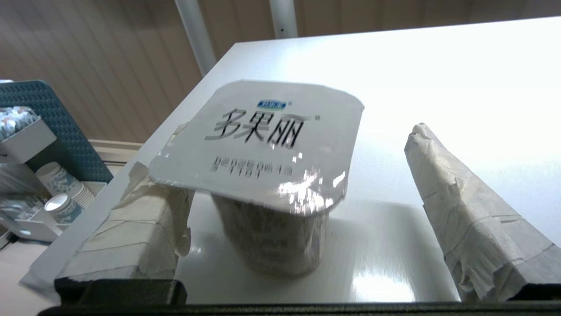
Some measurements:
Q: Where along the depth axis is the spot at pixel column 528, row 59, counting from the camera?
A: 22.1 cm.
Q: Camera distance of the spot at pixel column 417, row 114?
A: 19.7 cm.
Q: I'd like to know the distance between the spot at pixel column 165, row 39 and the spot at pixel column 129, row 37.
A: 11.0 cm.
